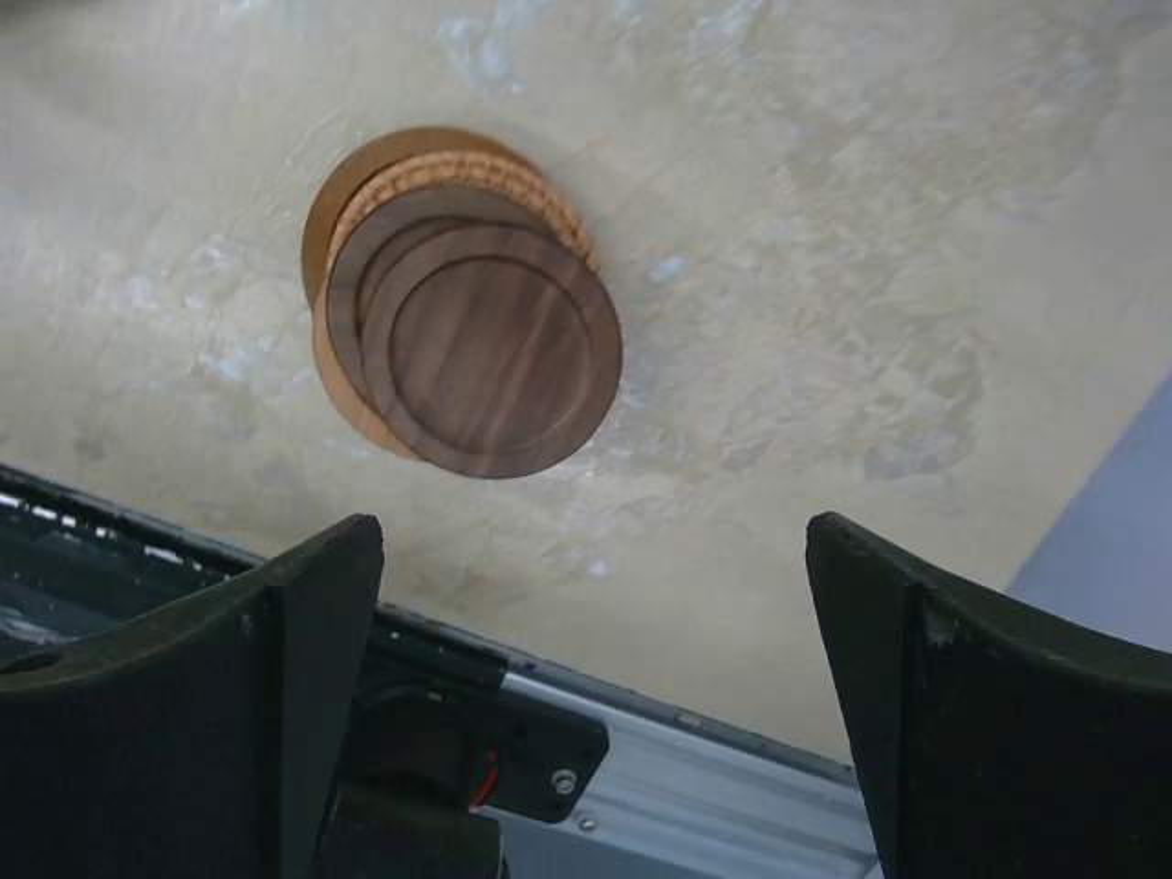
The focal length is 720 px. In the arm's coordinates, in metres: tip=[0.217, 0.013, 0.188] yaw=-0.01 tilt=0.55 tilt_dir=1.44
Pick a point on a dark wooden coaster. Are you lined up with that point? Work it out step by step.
Dark wooden coaster: pixel (489, 330)
Going straight down, the gripper lands at: (571, 385)
Offset right in the picture: about -0.028 m
Offset up in the picture: about 0.020 m
Picture right, in the arm's axes = (cos(yaw), sin(yaw)) = (cos(-0.01), sin(-0.01)) = (1.000, -0.010)
Picture up, in the arm's axes = (-sin(yaw), cos(yaw)) = (0.010, 1.000)
Move = offset right * picture right + offset up * picture up = -0.028 * (1.000, -0.010) + 0.020 * (0.010, 1.000) = (-0.028, 0.020) m
Target = tip + move = (0.217, 0.013) + (-0.028, 0.020) = (0.189, 0.033) m
Length of the move = sqrt((-0.028)^2 + 0.020^2) = 0.034 m
Lined up (within 0.02 m)? 0.034 >= 0.02, so no
